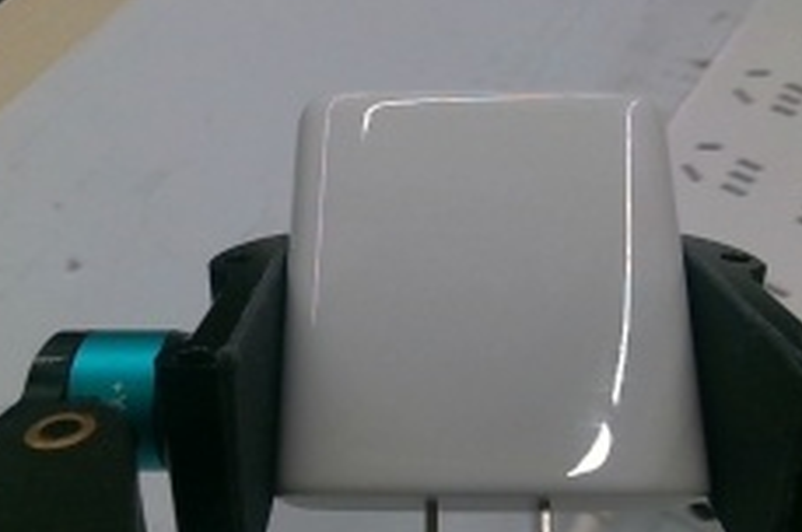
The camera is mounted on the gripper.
Find the true width of the white plug adapter seen at (495, 386).
1: 25 mm 2: 48 mm 3: 92 mm 4: 13 mm
2
What distance is the white plug adapter seen at (495, 386) from the camera at?
1: 299 mm 2: 162 mm 3: 88 mm 4: 553 mm
3
